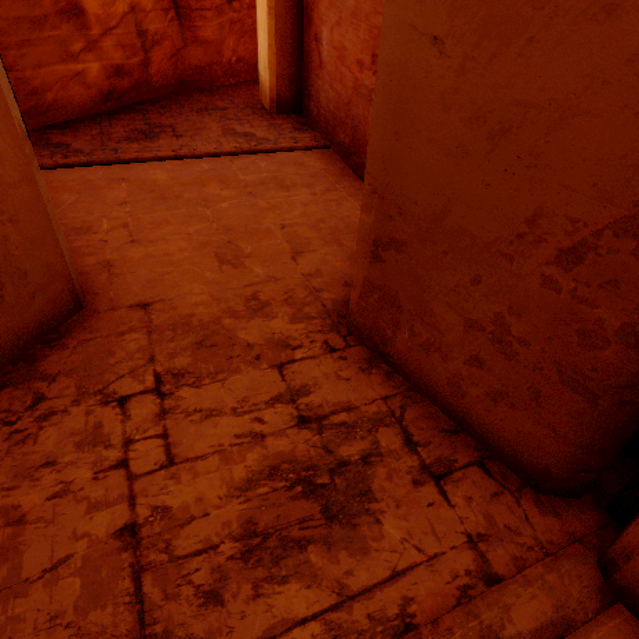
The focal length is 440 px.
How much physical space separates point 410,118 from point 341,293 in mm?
2144

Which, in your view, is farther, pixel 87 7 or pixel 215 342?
pixel 87 7

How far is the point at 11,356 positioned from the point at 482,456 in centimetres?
365

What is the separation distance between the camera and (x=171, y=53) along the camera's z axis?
925cm

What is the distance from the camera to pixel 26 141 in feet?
10.7

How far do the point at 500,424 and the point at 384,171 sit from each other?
1879 mm

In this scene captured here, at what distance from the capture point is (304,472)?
2.98m

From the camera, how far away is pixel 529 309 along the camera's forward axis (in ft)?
7.97

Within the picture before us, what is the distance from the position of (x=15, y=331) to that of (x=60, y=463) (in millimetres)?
1215

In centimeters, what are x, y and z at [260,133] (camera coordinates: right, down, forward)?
(-106, -339, 800)

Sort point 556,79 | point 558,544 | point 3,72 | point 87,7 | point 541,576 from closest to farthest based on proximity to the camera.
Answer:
point 556,79 < point 541,576 < point 558,544 < point 3,72 < point 87,7

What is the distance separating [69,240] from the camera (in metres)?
4.97

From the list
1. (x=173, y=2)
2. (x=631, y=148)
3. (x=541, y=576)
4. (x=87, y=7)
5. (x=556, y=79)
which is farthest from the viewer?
(x=173, y=2)

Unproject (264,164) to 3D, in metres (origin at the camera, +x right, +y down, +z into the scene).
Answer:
(-0.85, -2.42, 6.89)

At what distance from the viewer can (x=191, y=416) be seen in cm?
329

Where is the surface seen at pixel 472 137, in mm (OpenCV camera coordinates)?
(830, -983, 2306)

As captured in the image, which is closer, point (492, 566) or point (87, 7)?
point (492, 566)

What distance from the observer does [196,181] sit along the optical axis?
20.7ft

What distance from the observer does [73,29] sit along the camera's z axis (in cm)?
732

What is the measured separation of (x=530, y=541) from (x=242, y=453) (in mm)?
1915

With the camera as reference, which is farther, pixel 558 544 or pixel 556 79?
pixel 558 544

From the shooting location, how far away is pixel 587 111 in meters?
1.82

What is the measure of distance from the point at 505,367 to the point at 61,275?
3542 mm
